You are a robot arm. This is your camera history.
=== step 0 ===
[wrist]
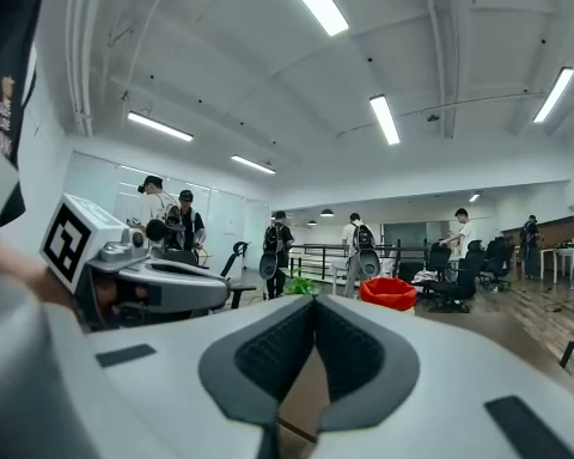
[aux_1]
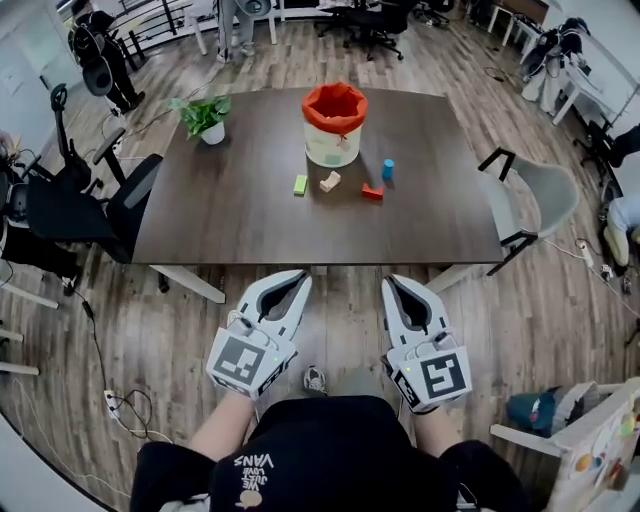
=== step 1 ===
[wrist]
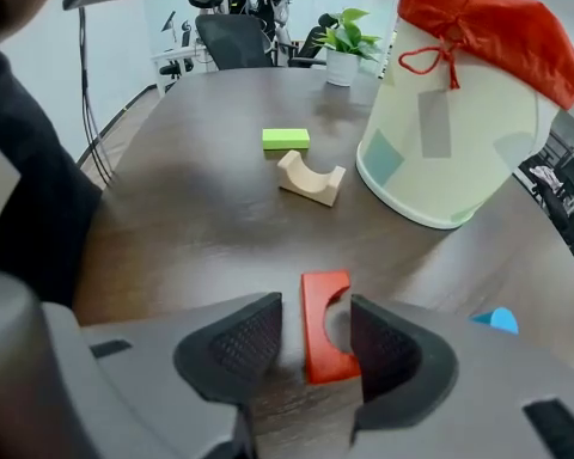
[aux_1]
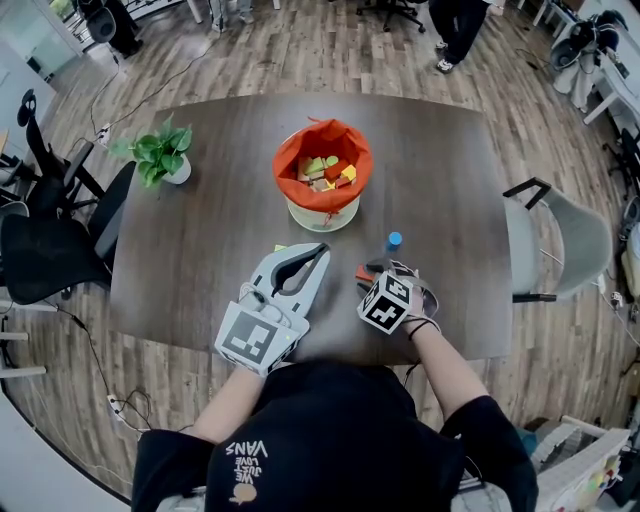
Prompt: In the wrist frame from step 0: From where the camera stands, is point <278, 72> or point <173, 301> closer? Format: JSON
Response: {"result": "point <173, 301>"}

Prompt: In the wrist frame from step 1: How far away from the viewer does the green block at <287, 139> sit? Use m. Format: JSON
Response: {"result_m": 0.21}

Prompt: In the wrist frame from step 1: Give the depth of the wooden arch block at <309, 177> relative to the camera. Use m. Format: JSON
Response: {"result_m": 0.18}

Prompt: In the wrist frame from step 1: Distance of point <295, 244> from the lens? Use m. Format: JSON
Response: {"result_m": 0.15}

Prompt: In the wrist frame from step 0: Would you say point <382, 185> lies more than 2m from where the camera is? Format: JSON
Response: {"result": true}

